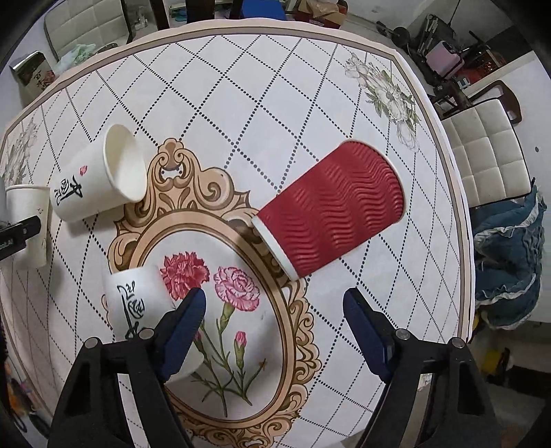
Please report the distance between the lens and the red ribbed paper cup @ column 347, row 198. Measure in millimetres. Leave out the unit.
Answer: 140
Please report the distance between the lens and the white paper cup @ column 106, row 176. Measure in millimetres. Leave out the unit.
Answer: 113
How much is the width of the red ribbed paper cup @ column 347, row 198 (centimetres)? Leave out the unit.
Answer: 6.9
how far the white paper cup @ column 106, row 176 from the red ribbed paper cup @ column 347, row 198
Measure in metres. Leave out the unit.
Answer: 0.174
